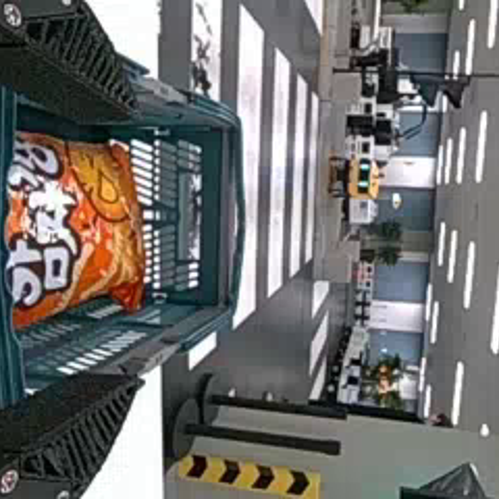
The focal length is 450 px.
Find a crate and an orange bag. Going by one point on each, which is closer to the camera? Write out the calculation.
Crate: pixel (192, 317), depth ≈ 41.5 cm
Orange bag: pixel (75, 240), depth ≈ 34.0 cm
Comparison: 34.0 < 41.5
Closer to the camera: orange bag
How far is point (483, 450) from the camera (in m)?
2.756
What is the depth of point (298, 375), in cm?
614.1
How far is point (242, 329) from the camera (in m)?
3.529
